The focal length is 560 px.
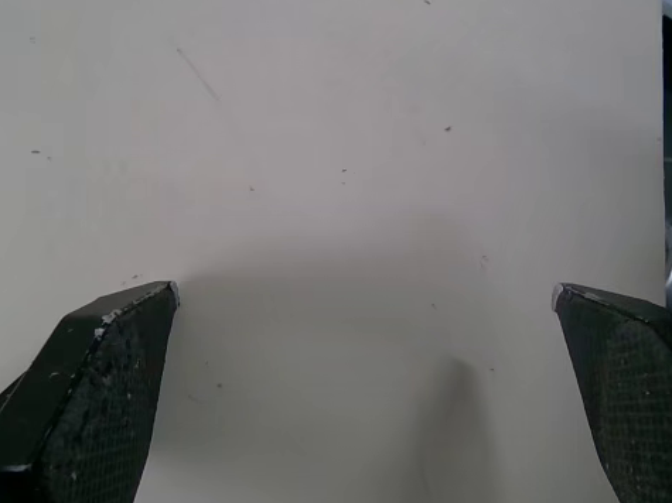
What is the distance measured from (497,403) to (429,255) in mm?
34

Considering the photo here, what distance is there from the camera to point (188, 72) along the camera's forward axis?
0.419 feet

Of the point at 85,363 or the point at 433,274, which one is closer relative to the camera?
the point at 85,363

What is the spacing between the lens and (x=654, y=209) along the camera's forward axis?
0.161 m

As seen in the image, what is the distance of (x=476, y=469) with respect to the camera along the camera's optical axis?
0.344 ft

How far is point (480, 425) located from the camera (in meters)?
0.109

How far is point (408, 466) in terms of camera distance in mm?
101

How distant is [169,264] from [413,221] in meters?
0.055

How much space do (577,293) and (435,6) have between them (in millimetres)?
114

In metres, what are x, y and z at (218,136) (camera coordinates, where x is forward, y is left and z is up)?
(0.122, 0.026, 0.025)

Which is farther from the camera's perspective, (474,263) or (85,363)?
(474,263)

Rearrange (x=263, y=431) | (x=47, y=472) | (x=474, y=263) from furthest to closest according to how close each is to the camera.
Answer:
(x=474, y=263), (x=263, y=431), (x=47, y=472)

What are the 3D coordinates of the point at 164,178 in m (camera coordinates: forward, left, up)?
(0.113, 0.035, 0.015)

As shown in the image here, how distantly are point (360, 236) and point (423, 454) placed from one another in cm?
4.6

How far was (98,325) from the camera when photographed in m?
0.069

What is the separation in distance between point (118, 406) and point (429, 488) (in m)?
0.059

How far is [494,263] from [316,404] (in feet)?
0.179

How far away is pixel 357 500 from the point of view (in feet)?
0.314

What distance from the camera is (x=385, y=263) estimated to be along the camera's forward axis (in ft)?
0.395

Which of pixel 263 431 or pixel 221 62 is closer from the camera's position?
pixel 263 431

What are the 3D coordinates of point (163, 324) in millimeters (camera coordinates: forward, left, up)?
(91, 29, -12)

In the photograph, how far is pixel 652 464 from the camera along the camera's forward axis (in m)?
0.071

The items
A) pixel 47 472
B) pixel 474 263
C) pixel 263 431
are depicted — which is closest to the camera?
pixel 47 472
